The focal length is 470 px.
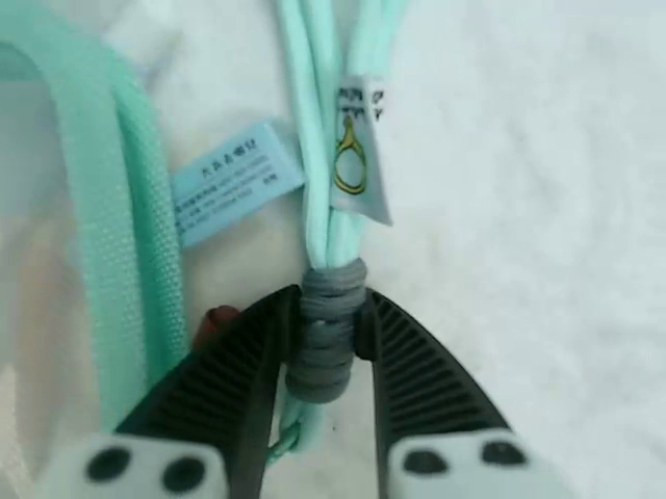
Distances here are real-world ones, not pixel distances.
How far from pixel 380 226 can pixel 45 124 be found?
10.1 cm

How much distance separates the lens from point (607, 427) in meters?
0.154

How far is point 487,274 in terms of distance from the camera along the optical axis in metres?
0.142

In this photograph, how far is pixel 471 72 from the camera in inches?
5.11

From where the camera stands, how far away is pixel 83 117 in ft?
0.357

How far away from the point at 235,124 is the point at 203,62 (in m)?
0.019

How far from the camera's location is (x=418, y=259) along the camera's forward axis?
14.3 centimetres

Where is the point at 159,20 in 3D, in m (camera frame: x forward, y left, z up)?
(0.130, 0.051, 0.063)

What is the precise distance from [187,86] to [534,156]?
0.101m

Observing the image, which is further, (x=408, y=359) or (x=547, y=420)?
(x=547, y=420)

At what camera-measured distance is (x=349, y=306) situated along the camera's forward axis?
5.11 inches

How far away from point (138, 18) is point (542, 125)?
0.379ft

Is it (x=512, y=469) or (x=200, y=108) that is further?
(x=200, y=108)

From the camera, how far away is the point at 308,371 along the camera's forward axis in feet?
0.428

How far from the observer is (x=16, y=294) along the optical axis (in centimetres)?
14.9

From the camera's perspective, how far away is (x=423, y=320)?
0.488 feet

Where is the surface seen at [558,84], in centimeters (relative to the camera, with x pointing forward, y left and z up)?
(12.8, -5.9, 4.5)

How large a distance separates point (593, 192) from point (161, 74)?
12.8 cm

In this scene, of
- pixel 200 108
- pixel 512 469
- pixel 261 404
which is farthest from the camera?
pixel 200 108

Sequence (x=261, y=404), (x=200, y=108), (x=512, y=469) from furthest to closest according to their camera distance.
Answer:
(x=200, y=108)
(x=261, y=404)
(x=512, y=469)

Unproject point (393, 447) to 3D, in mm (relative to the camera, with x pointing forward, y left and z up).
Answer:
(83, -9, -35)

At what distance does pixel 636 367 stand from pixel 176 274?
0.469 feet
